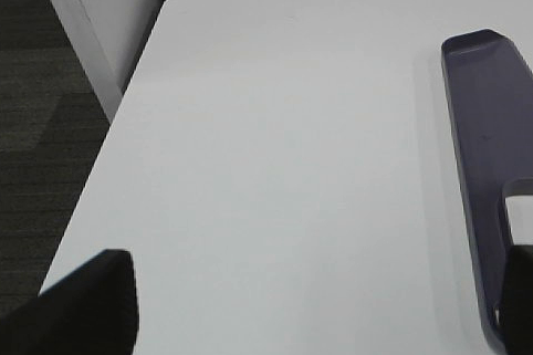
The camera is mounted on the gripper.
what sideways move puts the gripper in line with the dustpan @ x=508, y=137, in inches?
6.9 in right, approximately.
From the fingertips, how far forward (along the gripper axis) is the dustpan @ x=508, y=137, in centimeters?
35.2 cm from the fingertips.
